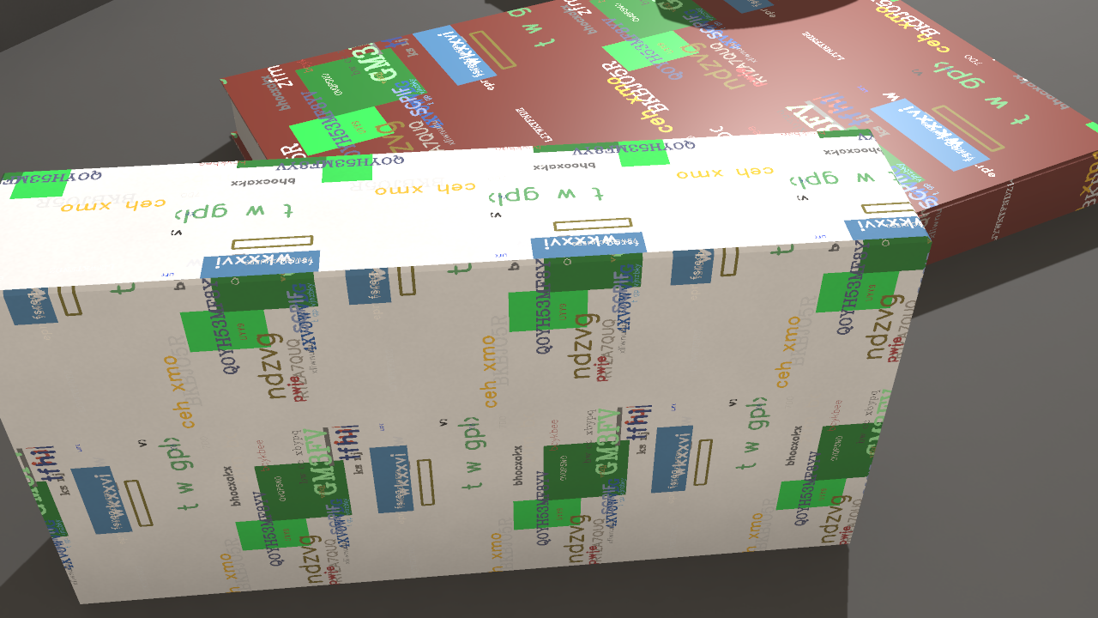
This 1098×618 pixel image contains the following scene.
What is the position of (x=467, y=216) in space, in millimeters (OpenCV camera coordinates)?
(-15, -17, 224)

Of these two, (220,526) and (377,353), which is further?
(220,526)

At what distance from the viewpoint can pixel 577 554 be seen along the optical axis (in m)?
0.271

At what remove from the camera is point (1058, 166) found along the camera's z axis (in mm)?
361

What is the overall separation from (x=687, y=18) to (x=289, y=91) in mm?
144

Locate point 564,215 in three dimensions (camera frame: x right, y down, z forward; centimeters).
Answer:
(0.3, -1.8, 22.4)

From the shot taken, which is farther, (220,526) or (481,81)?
(481,81)

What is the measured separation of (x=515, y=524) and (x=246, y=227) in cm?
8.9

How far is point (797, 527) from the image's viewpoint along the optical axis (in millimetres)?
273

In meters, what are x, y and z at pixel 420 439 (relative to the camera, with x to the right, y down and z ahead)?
(-0.026, 0.026, 0.241)

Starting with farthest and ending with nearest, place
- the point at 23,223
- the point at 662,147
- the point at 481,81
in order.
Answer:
the point at 481,81 → the point at 662,147 → the point at 23,223

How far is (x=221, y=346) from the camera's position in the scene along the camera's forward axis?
22.0 cm

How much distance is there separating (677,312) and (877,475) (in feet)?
0.327

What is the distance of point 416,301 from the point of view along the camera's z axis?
0.713 feet

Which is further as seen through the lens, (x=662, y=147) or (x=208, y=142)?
(x=208, y=142)

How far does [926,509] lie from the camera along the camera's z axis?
28.8cm

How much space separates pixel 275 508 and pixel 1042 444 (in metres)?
0.191

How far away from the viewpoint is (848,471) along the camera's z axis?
26.2cm

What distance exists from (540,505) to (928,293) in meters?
0.152

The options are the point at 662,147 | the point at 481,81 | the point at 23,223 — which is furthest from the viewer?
the point at 481,81

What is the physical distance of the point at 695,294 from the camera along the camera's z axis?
223mm

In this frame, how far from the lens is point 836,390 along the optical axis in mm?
244

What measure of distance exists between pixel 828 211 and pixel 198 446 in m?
0.131
